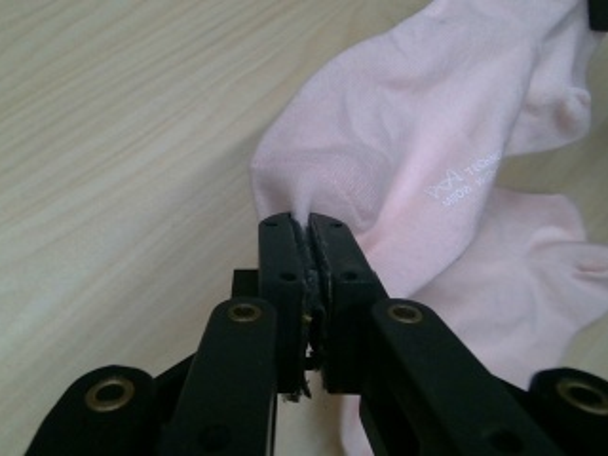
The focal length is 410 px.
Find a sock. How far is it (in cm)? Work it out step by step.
Pixel: (390, 135)
Endpoints: (359, 45), (493, 180)
Size in pixels = √((493 - 359)² + (180 - 45)²) = 190 px
Real size ≈ 5.5 cm
Distance from the camera = focal length × real size / size in pixels = 410 × 5.5 / 190 = 11.9 cm
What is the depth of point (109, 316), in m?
0.18
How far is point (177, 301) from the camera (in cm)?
18.6
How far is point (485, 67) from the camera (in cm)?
13.4
